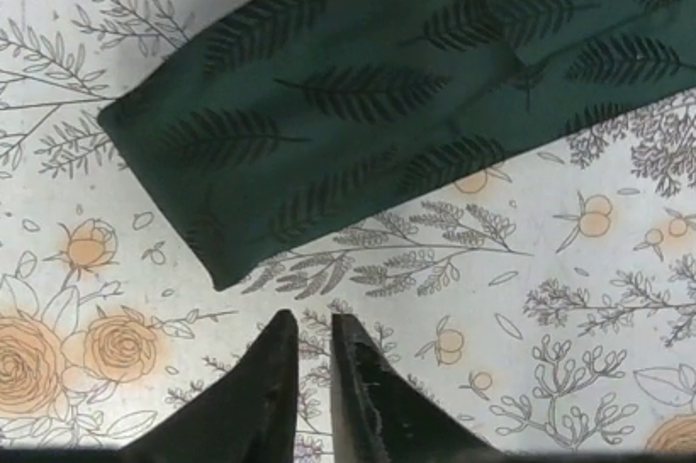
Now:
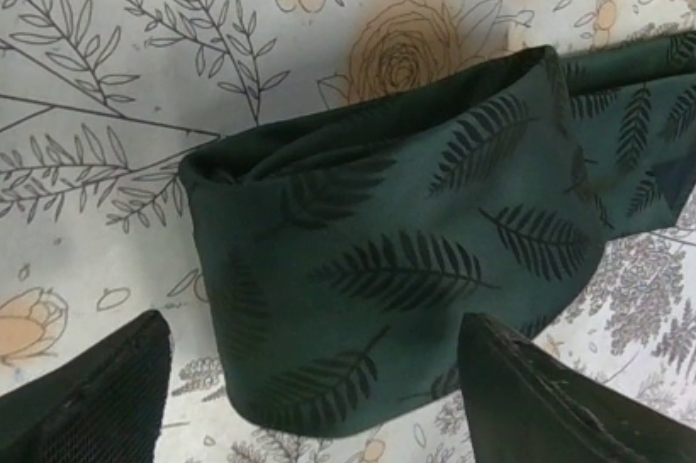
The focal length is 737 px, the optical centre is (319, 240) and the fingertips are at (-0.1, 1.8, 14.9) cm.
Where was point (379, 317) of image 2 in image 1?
[202, 179]
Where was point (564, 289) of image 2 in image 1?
[401, 128]
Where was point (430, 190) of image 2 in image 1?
[205, 77]
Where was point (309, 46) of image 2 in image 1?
[222, 8]
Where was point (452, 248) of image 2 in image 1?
[246, 116]
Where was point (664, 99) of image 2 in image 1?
out of view
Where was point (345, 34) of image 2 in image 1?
out of view
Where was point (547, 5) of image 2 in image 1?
out of view
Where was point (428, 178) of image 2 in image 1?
[201, 69]
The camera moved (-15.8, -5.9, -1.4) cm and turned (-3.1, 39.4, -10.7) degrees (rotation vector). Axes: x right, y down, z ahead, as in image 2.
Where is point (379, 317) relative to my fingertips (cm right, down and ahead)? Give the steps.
Same point in image 1: (202, 179)
Lens distortion: small
With the camera's turn undone = (202, 179) rotated by (3.1, -39.4, 10.7) degrees = (-482, 2)
Parallax in x = -482 - 379 = -861 px
Pixels from centre = -482 - 319 = -801 px
Depth = (focal length * move right - pixels from centre * move ahead) / parallax = (737 * (-15.8) - (-801) * (-1.4)) / (-861) = (-11644.6 - 1121.4) / (-861) = -12766 / (-861) = 14.8 cm
Right of the camera = (x - centre x) * depth / focal length = (379 - 319) * 14.8 / 737 = 1.2 cm
Down from the camera = (y - centre y) * depth / focal length = (317 - 240) * 14.8 / 737 = 1.5 cm
From the fingertips = (right, down, depth) - fingertips = (1.2, 1.5, 14.8) - (-0.1, 1.8, 14.9) = (1.3, -0.3, -0.1) cm
Would closing now pinch that exact spot? yes
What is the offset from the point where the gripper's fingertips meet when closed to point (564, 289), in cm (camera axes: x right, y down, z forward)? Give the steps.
Same point in image 1: (401, 128)
Lens distortion: small
With the camera's turn undone = (401, 128) rotated by (3.1, -39.4, 10.7) degrees = (-129, 28)
Parallax in x = -129 - 564 = -693 px
Pixels from centre = -129 - 319 = -448 px
Depth = (focal length * move right - pixels from centre * move ahead) / parallax = (737 * (-15.8) - (-448) * (-1.4)) / (-693) = (-11644.6 - 627.2) / (-693) = -12271.8 / (-693) = 17.7 cm
Right of the camera = (x - centre x) * depth / focal length = (564 - 319) * 17.7 / 737 = 5.9 cm
Down from the camera = (y - centre y) * depth / focal length = (289 - 240) * 17.7 / 737 = 1.2 cm
From the fingertips = (right, down, depth) - fingertips = (5.9, 1.2, 17.7) - (-0.1, 1.8, 14.9) = (6.0, -0.6, 2.8) cm
Would closing now pinch that exact spot? no
